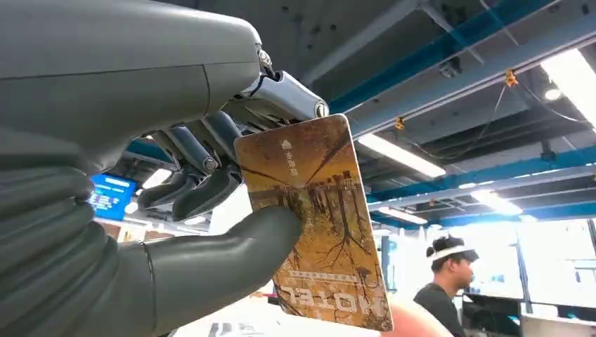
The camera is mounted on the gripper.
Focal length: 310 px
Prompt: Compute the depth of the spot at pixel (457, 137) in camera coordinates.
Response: 12.1 feet

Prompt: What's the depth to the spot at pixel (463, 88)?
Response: 7.9 feet

